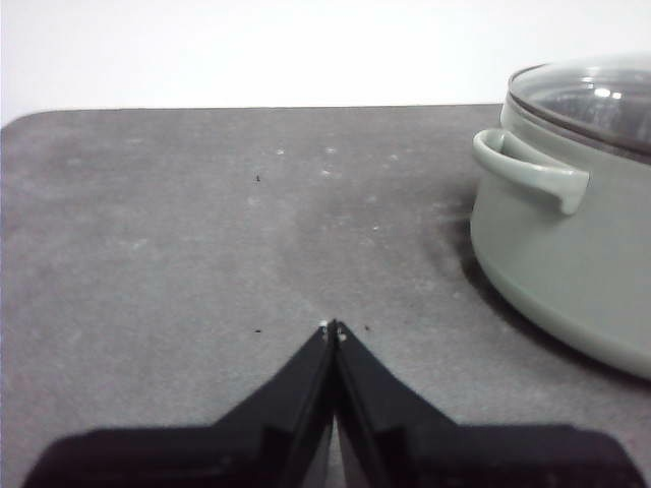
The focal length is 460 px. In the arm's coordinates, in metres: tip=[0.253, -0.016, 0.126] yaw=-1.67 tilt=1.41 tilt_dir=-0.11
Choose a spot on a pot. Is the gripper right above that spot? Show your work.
Pot: at (561, 221)
Spot straight below the gripper: below the image
Offset right in the image ≈ 0.125 m
Offset up in the image ≈ 0.124 m
Image right, in the arm's axes = (cos(yaw), sin(yaw)) = (cos(-1.67), sin(-1.67)) = (-0.099, -0.995)
Image up, in the arm's axes = (-sin(yaw), cos(yaw)) = (0.995, -0.099)
Move = offset right × image right + offset up × image up = 0.125 × (-0.099, -0.995) + 0.124 × (0.995, -0.099) = (0.111, -0.137) m
Goal = tip + move = (0.253, -0.016) + (0.111, -0.137) = (0.364, -0.153) m
Length of the move = √(0.111² + (-0.137)²) = 0.176 m
Lined up (within 0.02 m)? 0.176 ≥ 0.02, so no
